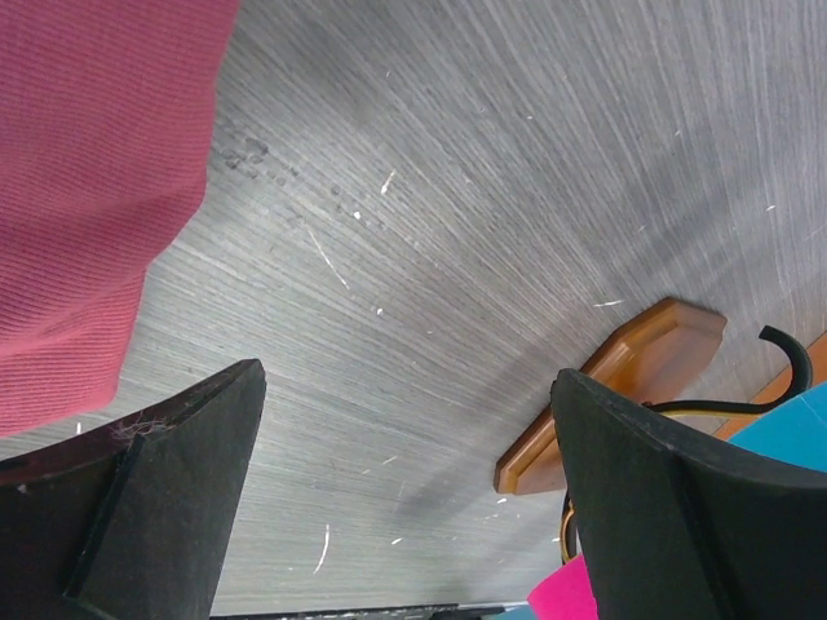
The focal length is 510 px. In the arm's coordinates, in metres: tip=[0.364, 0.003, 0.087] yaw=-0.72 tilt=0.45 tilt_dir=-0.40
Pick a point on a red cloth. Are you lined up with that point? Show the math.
Red cloth: at (107, 83)
Where the gripper would land: (327, 236)
Error right in the image ≈ -0.054 m
Error up in the image ≈ 0.074 m
Image right, in the arm's axes = (cos(yaw), sin(yaw)) = (cos(-0.72), sin(-0.72)) = (0.752, -0.659)
Image up, in the arm's axes = (-sin(yaw), cos(yaw)) = (0.659, 0.752)
Move = error right × image right + error up × image up = -0.054 × (0.752, -0.659) + 0.074 × (0.659, 0.752) = (0.008, 0.091) m
New position = tip + move = (0.364, 0.003) + (0.008, 0.091) = (0.372, 0.094) m
Distance to move = √(0.008² + 0.091²) = 0.091 m
Lined up (within 0.02 m)? 0.091 ≥ 0.02, so no
